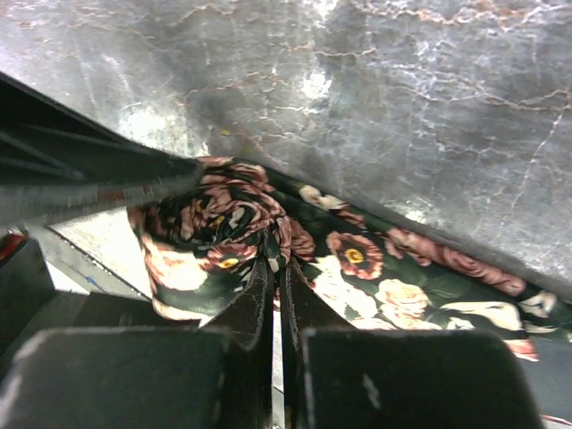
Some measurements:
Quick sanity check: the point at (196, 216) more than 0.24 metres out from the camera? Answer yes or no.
no

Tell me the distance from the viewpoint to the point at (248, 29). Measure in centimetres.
I'd estimate 10.8 centimetres.

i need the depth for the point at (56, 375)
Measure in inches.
The camera is 1.2 inches from the point at (56, 375).

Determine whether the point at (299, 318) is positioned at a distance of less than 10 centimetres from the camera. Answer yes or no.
yes

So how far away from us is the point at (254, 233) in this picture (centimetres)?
12.8 centimetres from the camera.

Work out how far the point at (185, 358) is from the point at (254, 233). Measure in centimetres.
Straight line: 9.6 centimetres.

